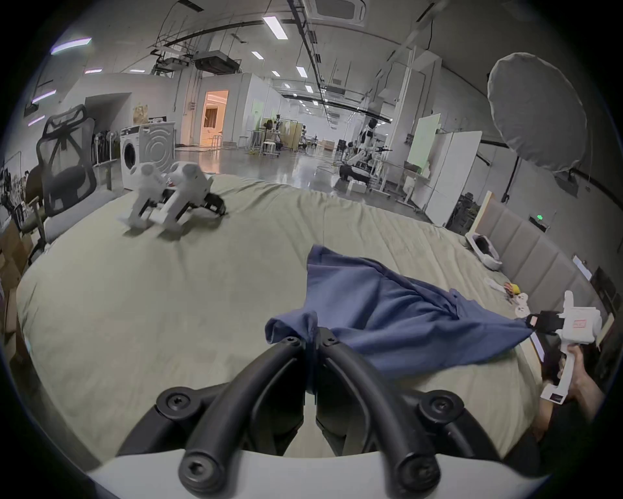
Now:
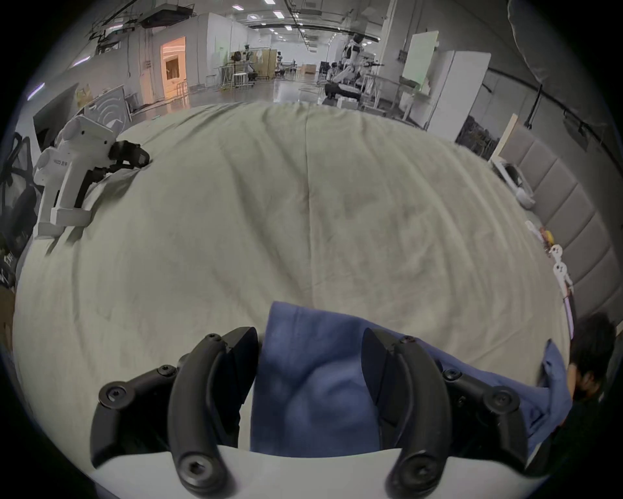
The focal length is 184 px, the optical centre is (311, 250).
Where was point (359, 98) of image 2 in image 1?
[368, 181]
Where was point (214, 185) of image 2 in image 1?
[279, 241]
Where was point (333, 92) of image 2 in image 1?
[346, 174]
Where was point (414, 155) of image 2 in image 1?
[387, 238]
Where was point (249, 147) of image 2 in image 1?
[293, 225]
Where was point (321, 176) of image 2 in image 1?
[330, 247]
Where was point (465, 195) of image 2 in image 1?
[418, 261]
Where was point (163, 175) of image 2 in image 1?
[246, 227]
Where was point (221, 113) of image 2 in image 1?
[269, 192]
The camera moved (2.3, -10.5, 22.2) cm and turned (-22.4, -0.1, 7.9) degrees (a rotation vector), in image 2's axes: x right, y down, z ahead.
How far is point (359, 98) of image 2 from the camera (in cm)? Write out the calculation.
Same point in image 1: (368, 181)
Lens distortion: too large to triangulate
Depth by eye ≈ 259.5 cm
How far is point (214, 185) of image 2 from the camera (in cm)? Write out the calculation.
Same point in image 1: (279, 241)
Lens distortion: too large to triangulate
Depth by eye ≈ 19.1 cm
